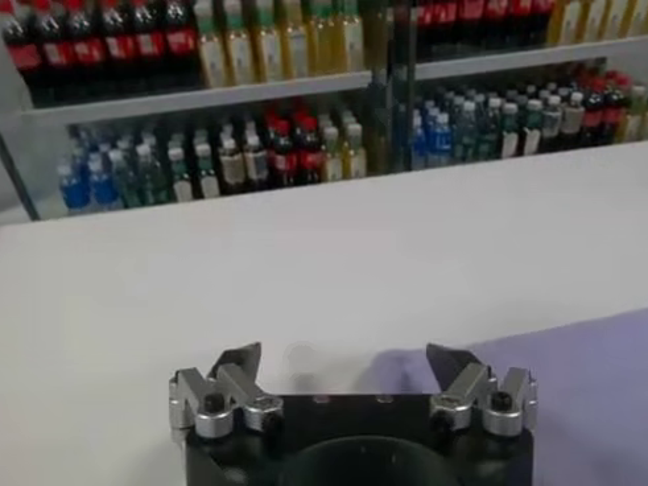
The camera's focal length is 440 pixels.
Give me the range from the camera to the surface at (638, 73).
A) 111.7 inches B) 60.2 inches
B)
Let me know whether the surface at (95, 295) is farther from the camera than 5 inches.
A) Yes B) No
A)
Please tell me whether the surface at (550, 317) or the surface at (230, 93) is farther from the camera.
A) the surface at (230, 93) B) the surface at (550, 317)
A)
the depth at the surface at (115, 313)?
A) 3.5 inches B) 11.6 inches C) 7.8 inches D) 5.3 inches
B)
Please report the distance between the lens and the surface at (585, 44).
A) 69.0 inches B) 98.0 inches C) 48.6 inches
C)
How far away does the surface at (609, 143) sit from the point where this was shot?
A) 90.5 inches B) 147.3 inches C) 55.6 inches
C)
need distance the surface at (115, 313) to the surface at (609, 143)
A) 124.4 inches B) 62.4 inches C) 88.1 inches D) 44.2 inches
B)
